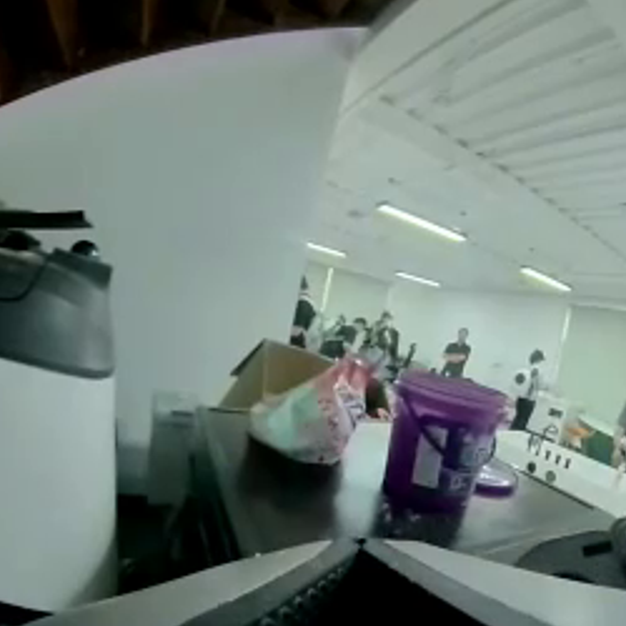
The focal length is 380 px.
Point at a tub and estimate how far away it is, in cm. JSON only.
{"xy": [441, 441], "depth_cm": 48.0}
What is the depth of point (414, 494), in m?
0.500
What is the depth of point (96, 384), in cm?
34.5
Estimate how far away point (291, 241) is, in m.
1.691
